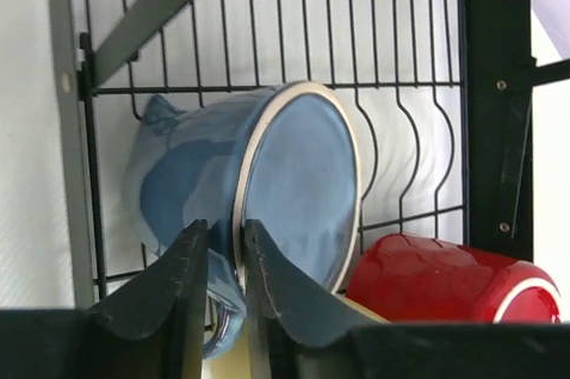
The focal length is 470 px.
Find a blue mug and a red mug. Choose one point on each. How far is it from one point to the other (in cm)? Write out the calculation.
Blue mug: at (267, 154), depth ≈ 15.5 cm
Red mug: at (410, 278), depth ≈ 25.7 cm
Gap across the image ≈ 11.0 cm
Depth gap = 25.7 - 15.5 = 10.2 cm
Distance = √(gap across the image² + depth gap²) = √(11.0² + 10.2²) = 15.0 cm
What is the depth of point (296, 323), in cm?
7.1
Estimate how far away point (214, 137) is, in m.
0.155
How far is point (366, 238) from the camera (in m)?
0.318
